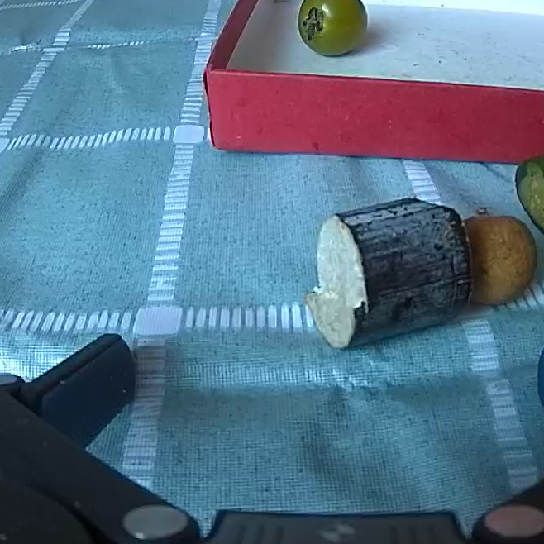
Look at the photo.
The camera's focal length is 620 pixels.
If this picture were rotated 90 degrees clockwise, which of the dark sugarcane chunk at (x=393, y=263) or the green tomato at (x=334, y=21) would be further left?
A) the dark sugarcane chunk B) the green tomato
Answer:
A) the dark sugarcane chunk
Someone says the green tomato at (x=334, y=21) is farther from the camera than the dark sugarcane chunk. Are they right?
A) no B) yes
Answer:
B) yes
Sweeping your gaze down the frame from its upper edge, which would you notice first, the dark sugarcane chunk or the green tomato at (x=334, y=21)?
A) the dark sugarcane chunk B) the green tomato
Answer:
B) the green tomato
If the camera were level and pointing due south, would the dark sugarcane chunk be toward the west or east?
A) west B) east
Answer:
A) west
